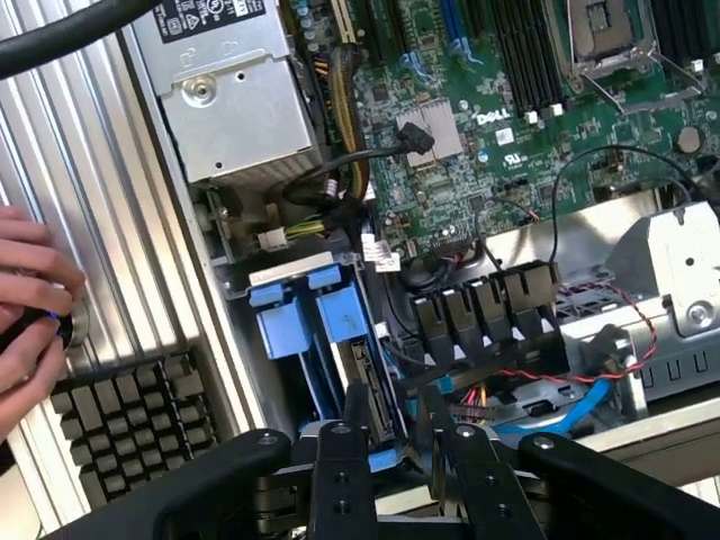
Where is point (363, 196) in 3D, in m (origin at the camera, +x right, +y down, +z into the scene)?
(0.003, -0.053, 0.298)

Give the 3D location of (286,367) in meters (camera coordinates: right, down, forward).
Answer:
(-0.050, 0.063, 0.301)

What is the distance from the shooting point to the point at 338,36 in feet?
1.129

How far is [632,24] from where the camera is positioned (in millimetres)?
352

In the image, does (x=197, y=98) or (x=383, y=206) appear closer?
(x=197, y=98)

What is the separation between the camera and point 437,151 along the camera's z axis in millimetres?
350

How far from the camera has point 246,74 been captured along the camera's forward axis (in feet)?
0.683

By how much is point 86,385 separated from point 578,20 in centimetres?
50.1

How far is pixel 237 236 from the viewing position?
26.1cm

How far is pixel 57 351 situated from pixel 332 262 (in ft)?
0.864

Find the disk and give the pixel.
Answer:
(371,388)

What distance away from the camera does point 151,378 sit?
36.1 centimetres

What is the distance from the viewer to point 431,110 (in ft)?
1.135

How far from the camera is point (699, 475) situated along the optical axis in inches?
9.27

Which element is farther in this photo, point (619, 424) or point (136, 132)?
point (136, 132)

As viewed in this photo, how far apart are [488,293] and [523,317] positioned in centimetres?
2.9

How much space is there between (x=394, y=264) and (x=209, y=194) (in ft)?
0.445

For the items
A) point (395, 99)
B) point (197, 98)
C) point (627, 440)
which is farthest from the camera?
point (395, 99)

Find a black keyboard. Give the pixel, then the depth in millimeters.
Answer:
(125,417), 370 millimeters
